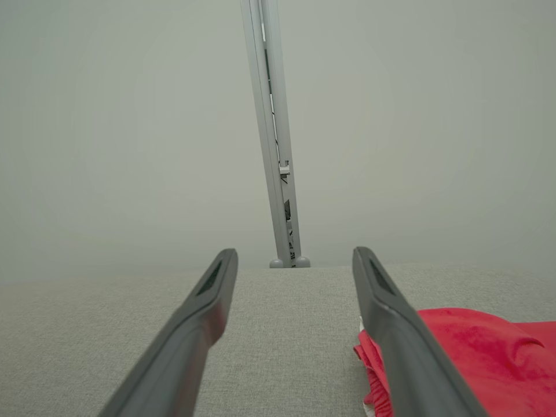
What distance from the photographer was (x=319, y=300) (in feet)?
1.199

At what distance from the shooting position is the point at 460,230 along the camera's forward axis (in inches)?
27.17

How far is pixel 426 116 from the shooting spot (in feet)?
1.979

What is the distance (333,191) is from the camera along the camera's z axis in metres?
0.704

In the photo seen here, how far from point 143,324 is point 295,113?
0.507 m

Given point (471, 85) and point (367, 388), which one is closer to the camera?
point (367, 388)

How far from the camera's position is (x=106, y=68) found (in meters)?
0.654

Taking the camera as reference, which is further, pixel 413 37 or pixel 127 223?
pixel 127 223

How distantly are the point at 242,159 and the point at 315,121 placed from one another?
0.197 metres

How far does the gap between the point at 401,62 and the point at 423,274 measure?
43.8 cm

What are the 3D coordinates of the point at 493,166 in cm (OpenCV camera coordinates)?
(48.9, -9.5, 61.8)

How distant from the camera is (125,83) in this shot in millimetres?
662

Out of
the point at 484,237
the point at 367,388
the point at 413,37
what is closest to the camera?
the point at 367,388

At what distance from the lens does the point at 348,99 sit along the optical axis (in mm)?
619

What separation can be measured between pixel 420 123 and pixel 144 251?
0.786 metres

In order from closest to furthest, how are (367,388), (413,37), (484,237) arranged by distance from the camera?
(367,388)
(413,37)
(484,237)

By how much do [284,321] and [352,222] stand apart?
1.466ft

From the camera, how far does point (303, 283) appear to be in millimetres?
413

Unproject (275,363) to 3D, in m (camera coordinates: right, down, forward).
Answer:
(-0.002, 0.151, 0.276)

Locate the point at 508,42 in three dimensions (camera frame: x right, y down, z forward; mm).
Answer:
(452, -327, 520)

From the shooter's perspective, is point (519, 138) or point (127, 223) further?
point (127, 223)

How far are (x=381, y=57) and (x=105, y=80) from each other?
2.043 feet

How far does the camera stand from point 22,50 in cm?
65.4
